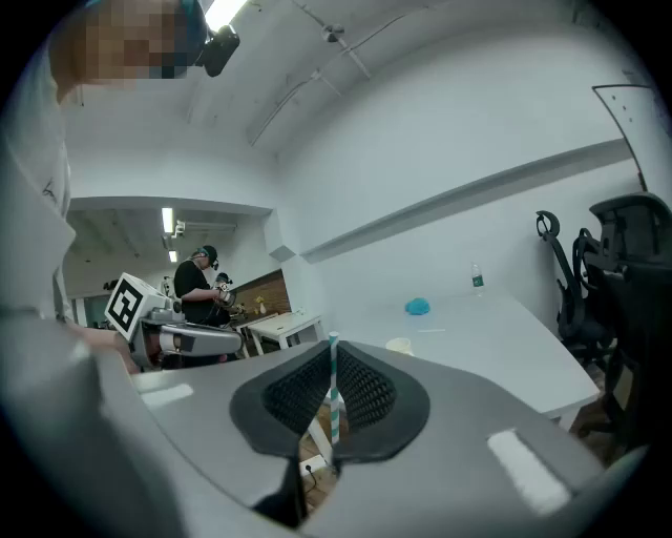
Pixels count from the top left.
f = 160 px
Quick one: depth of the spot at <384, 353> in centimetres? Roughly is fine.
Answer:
It's roughly 9 cm from the lens.
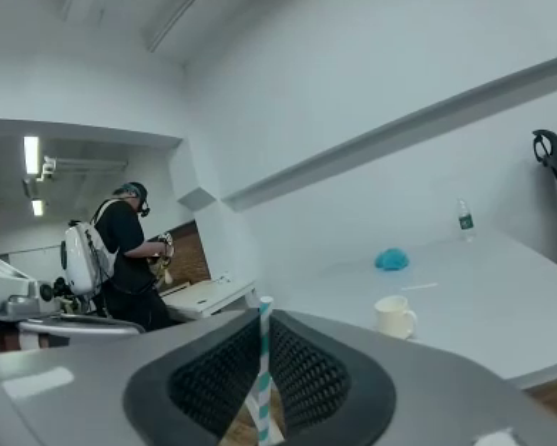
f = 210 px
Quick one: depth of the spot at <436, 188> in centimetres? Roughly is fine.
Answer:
It's roughly 114 cm from the lens.
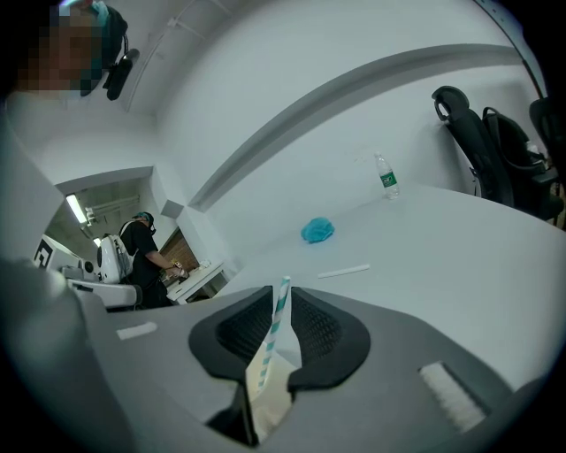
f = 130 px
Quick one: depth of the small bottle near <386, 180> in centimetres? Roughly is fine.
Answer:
It's roughly 50 cm from the lens.
